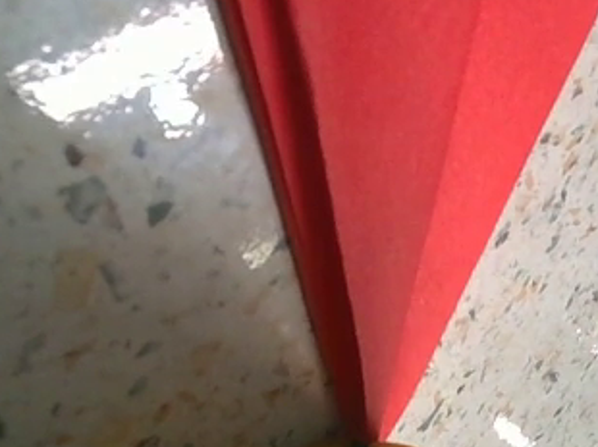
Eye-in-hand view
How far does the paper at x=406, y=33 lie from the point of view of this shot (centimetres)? 6.8 centimetres
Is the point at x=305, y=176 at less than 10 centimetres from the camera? yes
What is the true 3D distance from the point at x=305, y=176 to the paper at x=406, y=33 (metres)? 0.016 metres
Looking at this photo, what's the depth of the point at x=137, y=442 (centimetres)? 6.7 centimetres
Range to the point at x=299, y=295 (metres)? 0.073 metres
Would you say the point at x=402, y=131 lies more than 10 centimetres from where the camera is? no
